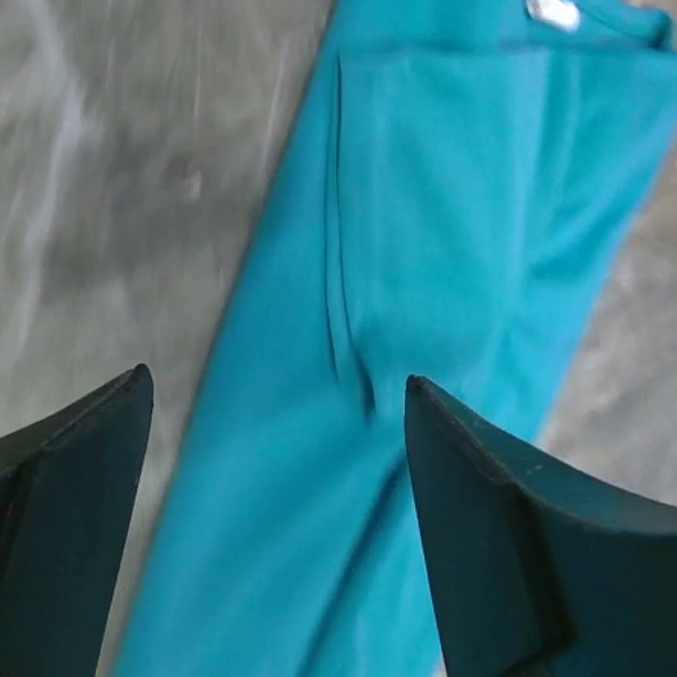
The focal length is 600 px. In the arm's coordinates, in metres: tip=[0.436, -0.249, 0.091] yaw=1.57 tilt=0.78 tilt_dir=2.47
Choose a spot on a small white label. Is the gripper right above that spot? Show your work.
Small white label: pixel (551, 6)
Where the gripper would land: (173, 309)
Offset right in the image ~ 0.168 m
Offset up in the image ~ 0.113 m
Image right, in the arm's axes = (cos(yaw), sin(yaw)) = (cos(1.57), sin(1.57)) = (0.001, 1.000)
Image up, in the arm's axes = (-sin(yaw), cos(yaw)) = (-1.000, 0.001)
Move = offset right * image right + offset up * image up = 0.168 * (0.001, 1.000) + 0.113 * (-1.000, 0.001) = (-0.113, 0.168) m
New position = tip + move = (0.436, -0.249) + (-0.113, 0.168) = (0.323, -0.081) m
Distance to move = sqrt((-0.113)**2 + 0.168**2) = 0.202 m
Lined up (within 0.02 m)? 0.202 >= 0.02, so no
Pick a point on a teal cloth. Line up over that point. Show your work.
Teal cloth: pixel (476, 151)
Where the gripper would land: (173, 309)
Offset right in the image ~ 0.127 m
Offset up in the image ~ 0.054 m
Image right, in the arm's axes = (cos(yaw), sin(yaw)) = (cos(1.57), sin(1.57)) = (0.001, 1.000)
Image up, in the arm's axes = (-sin(yaw), cos(yaw)) = (-1.000, 0.001)
Move = offset right * image right + offset up * image up = 0.127 * (0.001, 1.000) + 0.054 * (-1.000, 0.001) = (-0.054, 0.127) m
New position = tip + move = (0.436, -0.249) + (-0.054, 0.127) = (0.382, -0.122) m
Distance to move = sqrt((-0.054)**2 + 0.127**2) = 0.138 m
Lined up to begin with (within 0.02 m)? 0.138 >= 0.02, so no
